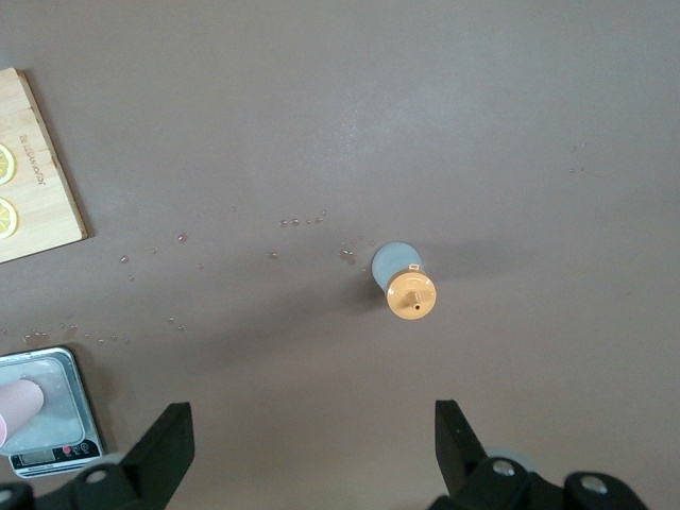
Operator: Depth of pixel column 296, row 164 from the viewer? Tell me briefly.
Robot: I'd say 23 inches.
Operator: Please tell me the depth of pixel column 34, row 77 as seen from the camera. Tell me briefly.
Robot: Around 22 inches.
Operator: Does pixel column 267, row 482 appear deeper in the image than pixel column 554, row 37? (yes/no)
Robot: yes
